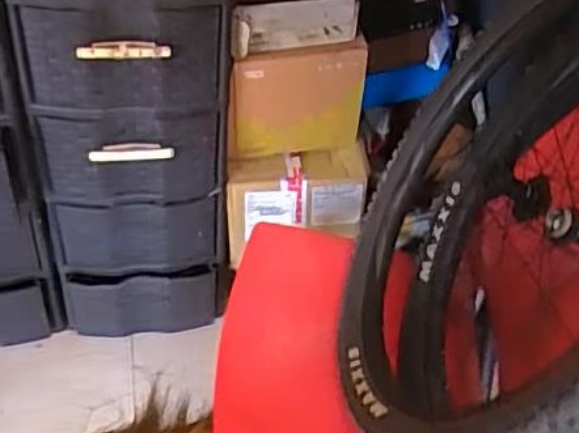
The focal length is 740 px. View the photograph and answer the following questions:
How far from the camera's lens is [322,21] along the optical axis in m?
1.209

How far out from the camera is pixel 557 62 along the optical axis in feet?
3.471

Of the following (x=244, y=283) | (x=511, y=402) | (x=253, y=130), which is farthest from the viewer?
(x=253, y=130)

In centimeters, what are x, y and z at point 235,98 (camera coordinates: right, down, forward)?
(-9.6, -21.0, 130.0)

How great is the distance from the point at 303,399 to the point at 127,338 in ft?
2.047

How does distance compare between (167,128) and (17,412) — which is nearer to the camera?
(167,128)

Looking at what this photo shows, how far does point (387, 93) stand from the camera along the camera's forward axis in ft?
4.998

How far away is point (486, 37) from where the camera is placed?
112.7cm

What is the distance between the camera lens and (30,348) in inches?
60.96

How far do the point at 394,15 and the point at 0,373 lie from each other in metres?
1.062

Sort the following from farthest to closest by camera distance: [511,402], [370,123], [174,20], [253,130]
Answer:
[370,123], [253,130], [174,20], [511,402]

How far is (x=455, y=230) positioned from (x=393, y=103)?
0.430 metres

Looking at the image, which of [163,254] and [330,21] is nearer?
[330,21]

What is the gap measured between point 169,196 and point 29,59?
35.5 centimetres

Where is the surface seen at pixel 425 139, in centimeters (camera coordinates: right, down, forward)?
(22.8, -13.1, 122.9)

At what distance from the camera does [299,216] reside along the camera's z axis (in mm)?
1442

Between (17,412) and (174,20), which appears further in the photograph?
(17,412)

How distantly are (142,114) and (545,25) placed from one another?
636 millimetres

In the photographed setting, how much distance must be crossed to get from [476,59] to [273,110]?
38.0 cm

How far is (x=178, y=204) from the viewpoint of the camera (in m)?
1.357

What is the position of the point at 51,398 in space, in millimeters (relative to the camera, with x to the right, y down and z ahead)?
(-470, 358, 1499)

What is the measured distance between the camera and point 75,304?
1.498 metres

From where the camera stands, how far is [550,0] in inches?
40.11
